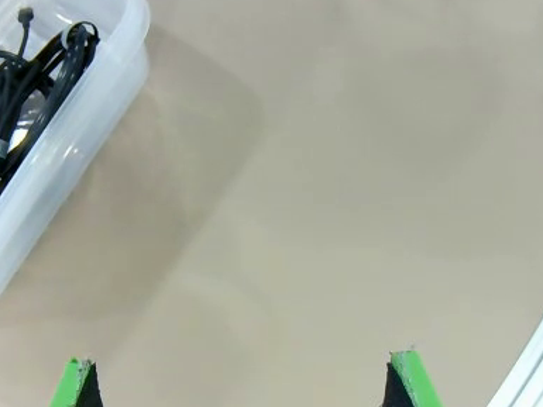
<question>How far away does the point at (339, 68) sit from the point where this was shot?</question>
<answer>41 centimetres</answer>
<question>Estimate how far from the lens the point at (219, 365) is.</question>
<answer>38 centimetres</answer>
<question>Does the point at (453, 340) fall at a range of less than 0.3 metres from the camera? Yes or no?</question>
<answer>no</answer>
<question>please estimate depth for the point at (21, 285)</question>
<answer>39 centimetres</answer>
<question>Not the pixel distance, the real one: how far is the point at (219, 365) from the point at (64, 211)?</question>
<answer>18 centimetres</answer>
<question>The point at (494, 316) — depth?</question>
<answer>39 centimetres</answer>
